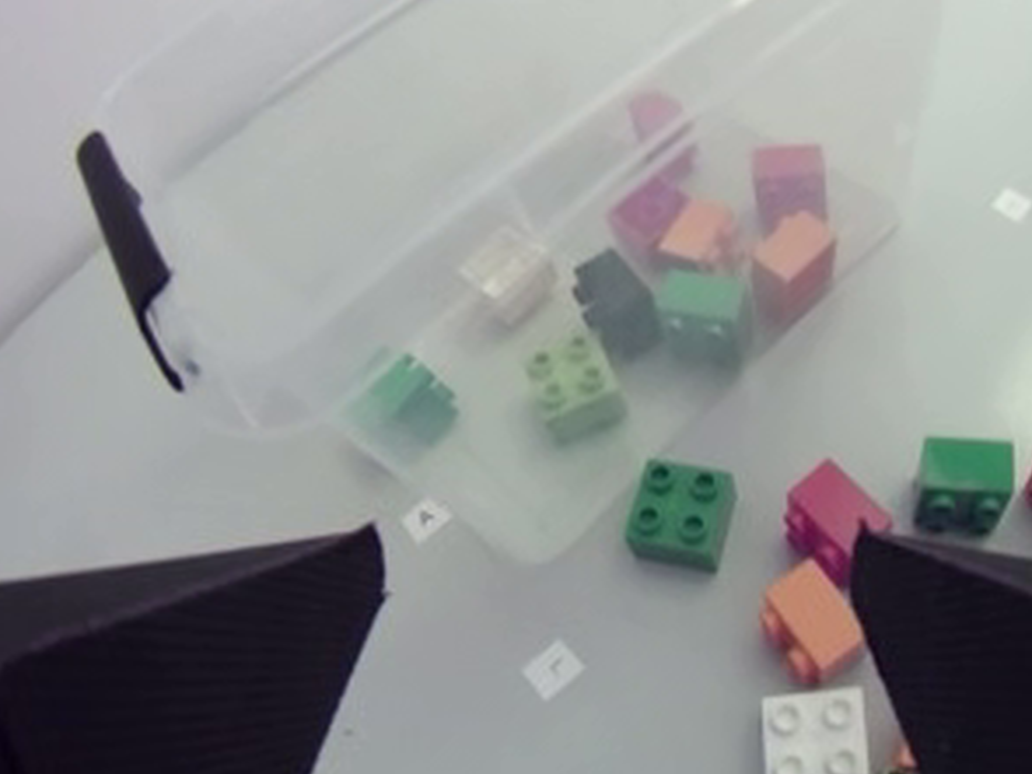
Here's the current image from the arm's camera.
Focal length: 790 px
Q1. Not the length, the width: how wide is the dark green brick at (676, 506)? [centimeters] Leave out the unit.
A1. 3.5

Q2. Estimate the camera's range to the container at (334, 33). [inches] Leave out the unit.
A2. 10.8

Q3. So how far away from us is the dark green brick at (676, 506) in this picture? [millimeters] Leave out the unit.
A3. 271

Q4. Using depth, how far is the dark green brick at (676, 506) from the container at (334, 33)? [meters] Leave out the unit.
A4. 0.218

